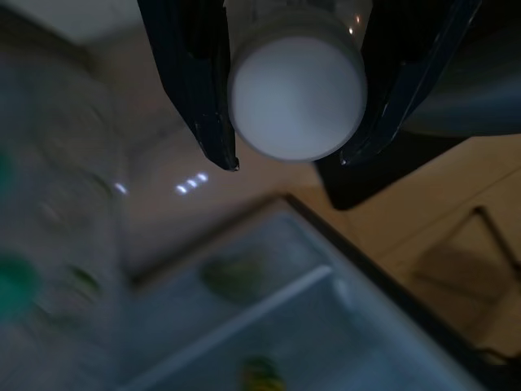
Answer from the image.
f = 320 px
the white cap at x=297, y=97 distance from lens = 3.0 in
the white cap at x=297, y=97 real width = 1.3 in
